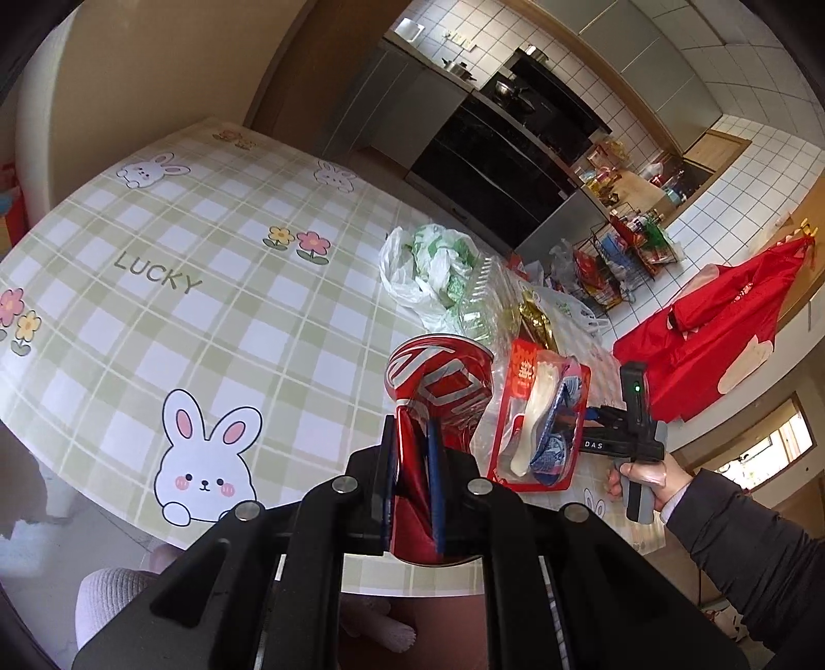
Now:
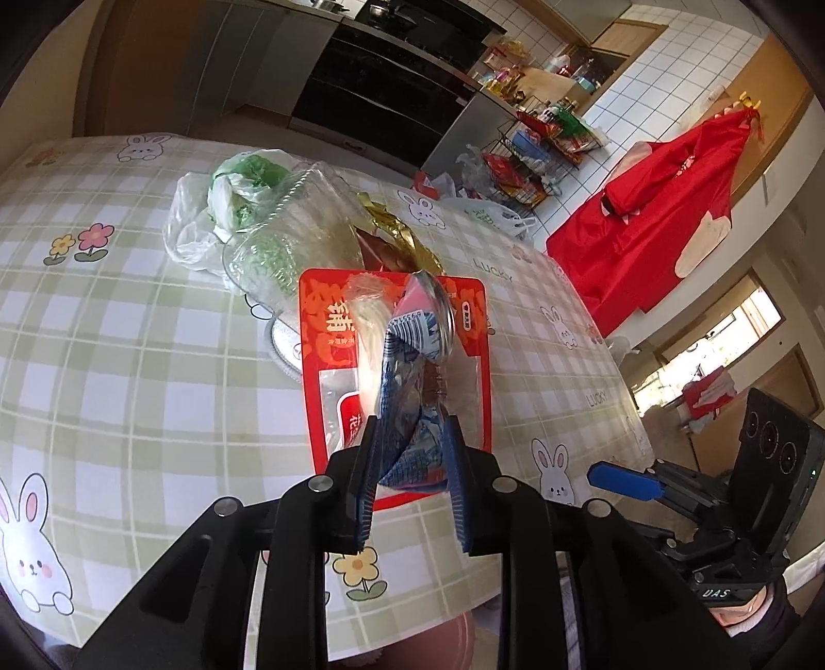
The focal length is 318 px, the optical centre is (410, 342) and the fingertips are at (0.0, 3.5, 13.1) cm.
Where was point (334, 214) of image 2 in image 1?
[506, 299]
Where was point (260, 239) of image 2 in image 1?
[478, 307]
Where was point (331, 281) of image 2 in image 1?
[526, 348]
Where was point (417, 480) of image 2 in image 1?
[547, 469]
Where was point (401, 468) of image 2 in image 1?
[542, 458]
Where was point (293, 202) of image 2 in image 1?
[490, 285]
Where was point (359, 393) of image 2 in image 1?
[524, 415]
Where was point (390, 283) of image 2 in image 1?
[558, 357]
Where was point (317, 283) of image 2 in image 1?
[520, 348]
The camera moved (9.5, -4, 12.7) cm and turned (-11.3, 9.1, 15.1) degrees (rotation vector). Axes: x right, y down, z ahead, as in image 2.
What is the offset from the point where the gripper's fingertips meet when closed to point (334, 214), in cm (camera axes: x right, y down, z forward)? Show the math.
Match in image 1: (506, 299)
Lens distortion: too large to triangulate
Depth ≈ 23.7 cm
Right of the camera ≈ -6.1 cm
Down from the camera ≈ -10.4 cm
Offset = (right, down, depth) − fingertips = (-6.1, -10.4, 23.7) − (0.0, 3.5, 13.1) = (-6.1, -13.9, 10.6) cm
Between the fingers? no
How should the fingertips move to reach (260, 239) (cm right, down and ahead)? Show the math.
Match in image 1: (478, 307)
Lens distortion: too large to triangulate
Depth ≈ 17.6 cm
Right of the camera ≈ -9.4 cm
Down from the camera ≈ -6.5 cm
Offset = (right, down, depth) − fingertips = (-9.4, -6.5, 17.6) − (0.0, 3.5, 13.1) = (-9.4, -10.0, 4.5) cm
Between the fingers? no
